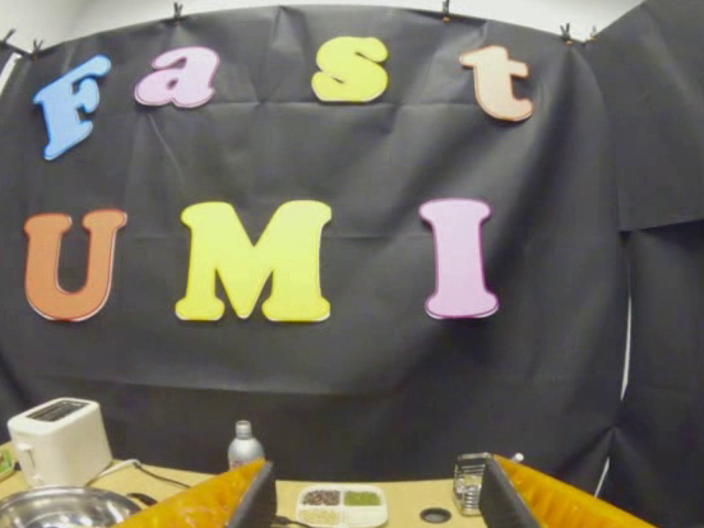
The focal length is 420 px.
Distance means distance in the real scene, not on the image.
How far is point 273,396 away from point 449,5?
4.863ft

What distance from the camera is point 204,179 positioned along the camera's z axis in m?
0.972

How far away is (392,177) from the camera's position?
0.971 metres

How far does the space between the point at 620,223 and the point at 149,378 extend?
49.17 inches

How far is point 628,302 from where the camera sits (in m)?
0.847

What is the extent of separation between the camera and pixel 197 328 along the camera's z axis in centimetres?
89.9

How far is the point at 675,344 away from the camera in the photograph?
66.6 cm

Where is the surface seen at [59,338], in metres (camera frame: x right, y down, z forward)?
(-0.747, 0.186, 0.821)

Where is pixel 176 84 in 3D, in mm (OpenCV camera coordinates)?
(-507, -600, 996)

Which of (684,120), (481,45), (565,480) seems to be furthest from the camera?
(481,45)

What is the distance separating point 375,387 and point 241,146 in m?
0.753

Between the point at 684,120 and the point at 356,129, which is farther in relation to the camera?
the point at 356,129

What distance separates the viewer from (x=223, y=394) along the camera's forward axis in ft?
2.821

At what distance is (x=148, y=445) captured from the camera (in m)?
0.825

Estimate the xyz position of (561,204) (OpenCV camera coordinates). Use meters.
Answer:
(0.522, -0.182, 0.923)

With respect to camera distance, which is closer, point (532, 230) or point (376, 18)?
point (532, 230)

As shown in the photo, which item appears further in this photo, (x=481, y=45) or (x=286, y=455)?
(x=481, y=45)

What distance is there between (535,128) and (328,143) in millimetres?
545

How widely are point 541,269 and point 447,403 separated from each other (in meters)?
0.423

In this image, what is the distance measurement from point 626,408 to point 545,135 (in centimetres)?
82.1

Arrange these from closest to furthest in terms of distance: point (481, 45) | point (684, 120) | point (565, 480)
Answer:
1. point (684, 120)
2. point (565, 480)
3. point (481, 45)

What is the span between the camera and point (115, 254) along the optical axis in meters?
0.895

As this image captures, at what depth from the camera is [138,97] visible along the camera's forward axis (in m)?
0.977
